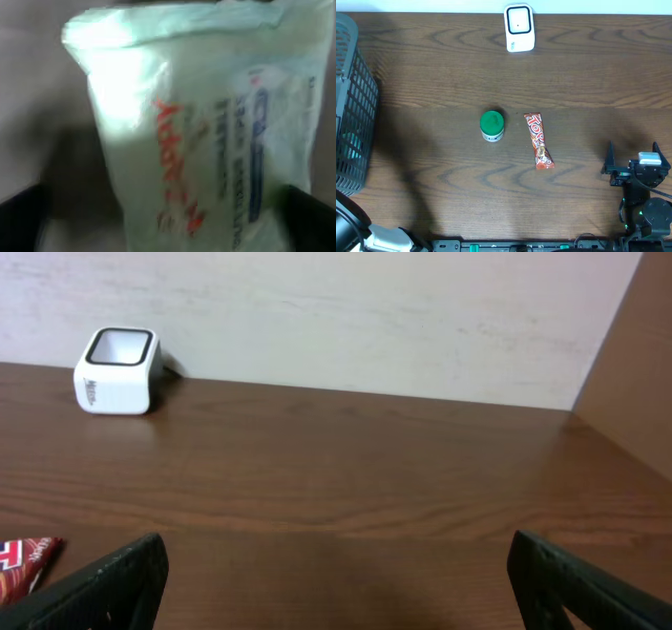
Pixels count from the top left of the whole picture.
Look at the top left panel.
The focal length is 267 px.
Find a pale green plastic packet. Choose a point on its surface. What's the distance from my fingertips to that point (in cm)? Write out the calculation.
Where the fingertips would meet: pixel (157, 199), depth ≈ 9.5 cm
Pale green plastic packet: pixel (207, 121), depth ≈ 7.2 cm
Forward = object depth − fingertip depth = 7.2 − 9.5 = -2.3 cm
Right of the fingertips ≈ 1.4 cm
Down from the fingertips ≈ -2.9 cm
Total distance = √(forward² + right² + down²) = √((-2.3)² + 1.4² + (-2.9)²) = 4.0 cm
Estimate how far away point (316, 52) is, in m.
0.080
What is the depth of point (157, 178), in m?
0.076
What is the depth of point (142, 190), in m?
0.078
